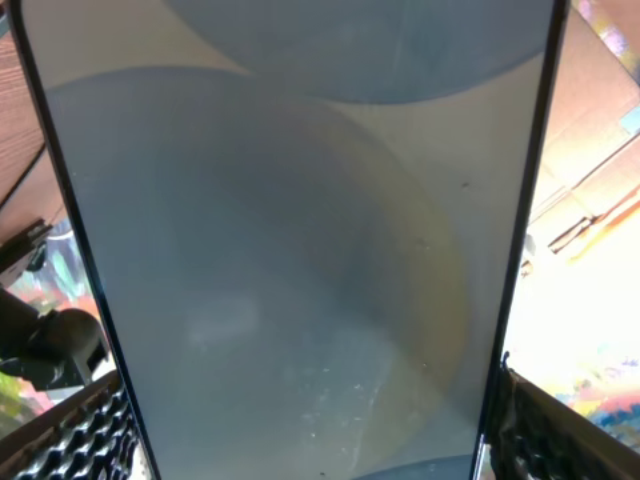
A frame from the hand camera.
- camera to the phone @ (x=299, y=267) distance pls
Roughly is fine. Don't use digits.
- Seventy-four millimetres
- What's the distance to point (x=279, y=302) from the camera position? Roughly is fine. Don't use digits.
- Seventy-six millimetres
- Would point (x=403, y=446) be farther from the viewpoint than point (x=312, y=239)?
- Yes
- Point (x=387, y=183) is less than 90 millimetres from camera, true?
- Yes
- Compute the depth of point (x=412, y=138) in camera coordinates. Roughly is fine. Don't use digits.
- Sixty-five millimetres
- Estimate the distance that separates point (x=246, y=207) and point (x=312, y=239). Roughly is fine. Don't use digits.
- Twelve millimetres
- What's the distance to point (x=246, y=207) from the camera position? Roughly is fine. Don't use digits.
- Sixty-nine millimetres
